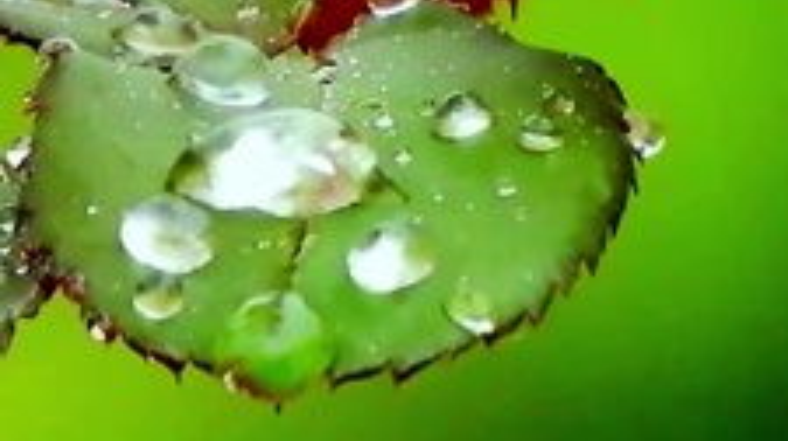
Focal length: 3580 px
Operator: Estimate depth: the green leaf at 323,194. Report lengths in mm. No need to be exact. Format: JSON
Robot: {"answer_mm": 130}
Operator: Quick one: depth of the small water bead at 278,166? Report lengths in mm. No need to be exact. Format: JSON
Robot: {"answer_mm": 131}
